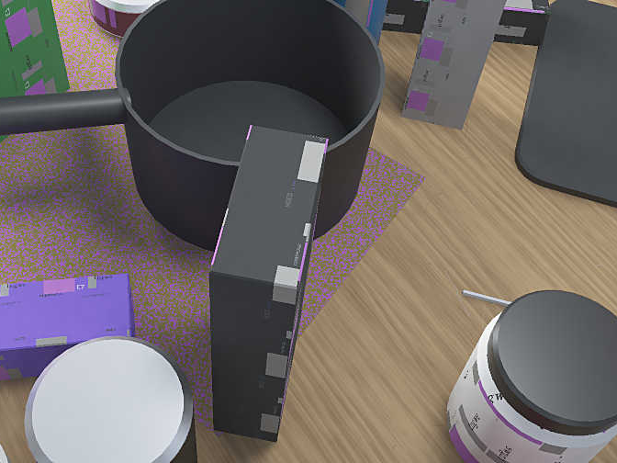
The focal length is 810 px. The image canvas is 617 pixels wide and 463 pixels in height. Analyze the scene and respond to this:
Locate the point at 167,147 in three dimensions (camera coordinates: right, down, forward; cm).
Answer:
(-8.2, -4.9, 46.9)

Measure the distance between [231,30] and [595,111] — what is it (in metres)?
0.28

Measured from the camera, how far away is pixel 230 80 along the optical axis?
62.9 centimetres

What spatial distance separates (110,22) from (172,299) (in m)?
0.25

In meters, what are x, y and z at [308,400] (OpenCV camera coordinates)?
(0.000, 0.100, 0.485)

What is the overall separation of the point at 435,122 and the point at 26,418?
15.20 inches

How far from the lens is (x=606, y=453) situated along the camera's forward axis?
0.48m

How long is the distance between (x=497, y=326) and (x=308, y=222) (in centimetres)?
12.6

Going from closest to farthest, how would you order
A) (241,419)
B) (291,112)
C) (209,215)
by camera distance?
1. (241,419)
2. (209,215)
3. (291,112)

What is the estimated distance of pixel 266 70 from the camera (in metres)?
0.62

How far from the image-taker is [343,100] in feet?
1.96

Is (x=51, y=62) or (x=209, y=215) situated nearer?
(x=209, y=215)

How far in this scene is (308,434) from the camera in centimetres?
47.2

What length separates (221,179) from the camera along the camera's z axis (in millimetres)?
474

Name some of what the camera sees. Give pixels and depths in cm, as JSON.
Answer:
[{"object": "jar", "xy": [546, 383], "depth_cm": 39.7}, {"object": "box", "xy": [262, 278], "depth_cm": 33.2}, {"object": "pot", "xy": [199, 104], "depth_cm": 61.3}]

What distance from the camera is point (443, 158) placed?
0.61m

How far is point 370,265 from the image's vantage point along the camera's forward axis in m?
0.55
